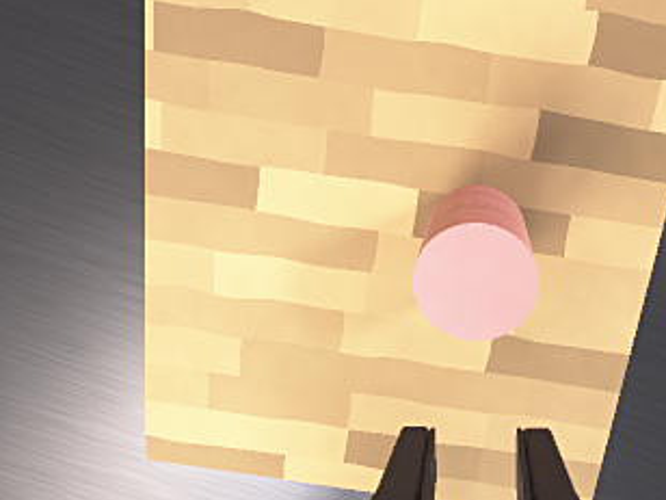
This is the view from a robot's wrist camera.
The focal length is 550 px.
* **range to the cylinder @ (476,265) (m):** 0.21
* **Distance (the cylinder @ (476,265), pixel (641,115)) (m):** 0.11
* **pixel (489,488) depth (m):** 0.32
